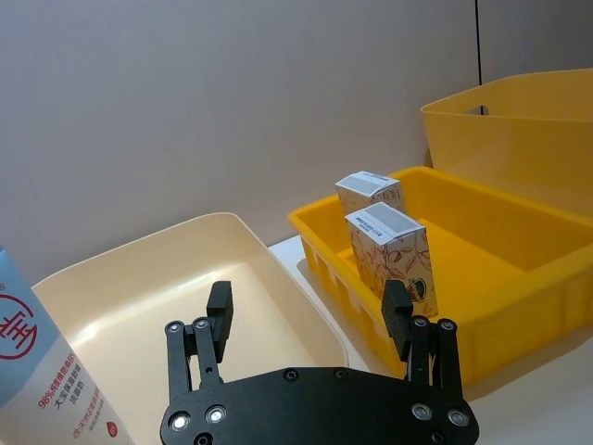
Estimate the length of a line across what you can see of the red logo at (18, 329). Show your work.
Real span ≈ 3.3 cm
Edges: (18, 299), (18, 358)
Span in the image = 358 - 299 = 59 px
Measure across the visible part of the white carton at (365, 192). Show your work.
Real span ≈ 6.4 cm
Edges: (338, 194), (401, 190)
Span in the image = √((401 - 338)² + (194 - 190)²) = 63 px
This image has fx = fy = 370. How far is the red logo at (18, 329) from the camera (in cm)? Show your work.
Depth = focal length · real span / span in the image = 370 · 3.3 / 59 = 20.7 cm
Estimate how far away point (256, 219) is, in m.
0.500
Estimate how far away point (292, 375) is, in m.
0.131
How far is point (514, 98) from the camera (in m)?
0.563
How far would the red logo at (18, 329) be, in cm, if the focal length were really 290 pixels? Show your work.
Depth = focal length · real span / span in the image = 290 · 3.3 / 59 = 16.2 cm
